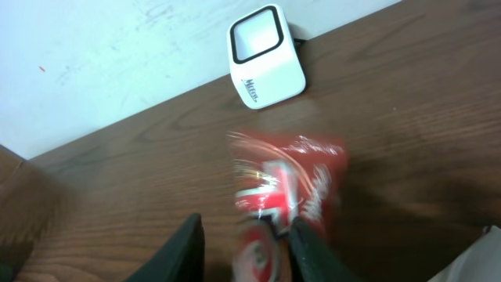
Tell me how much farther the gripper must advance to line up with the white scanner at 268,79. Measure in metres. -> 0.241
Is the white scanner at 268,79 left or right of the robot hand? -> right
